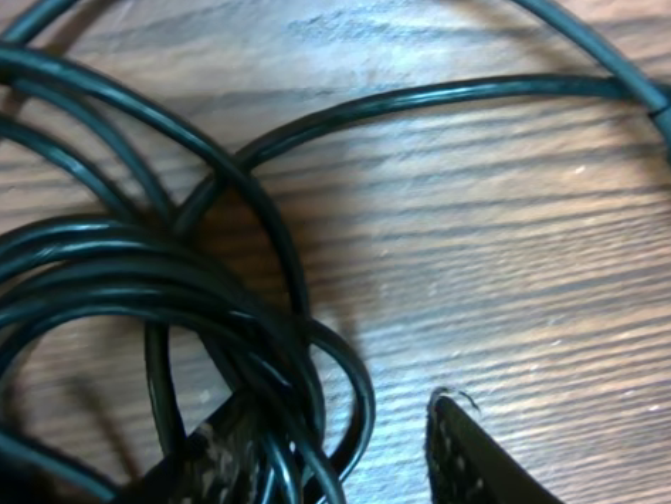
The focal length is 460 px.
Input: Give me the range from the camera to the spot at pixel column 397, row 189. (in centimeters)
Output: approximately 11.3 cm
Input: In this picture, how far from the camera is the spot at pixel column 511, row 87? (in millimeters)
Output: approximately 109 mm
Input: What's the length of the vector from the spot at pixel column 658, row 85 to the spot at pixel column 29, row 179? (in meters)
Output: approximately 0.153 m
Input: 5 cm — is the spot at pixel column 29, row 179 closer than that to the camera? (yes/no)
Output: no
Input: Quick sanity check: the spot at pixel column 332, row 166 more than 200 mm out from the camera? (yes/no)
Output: no
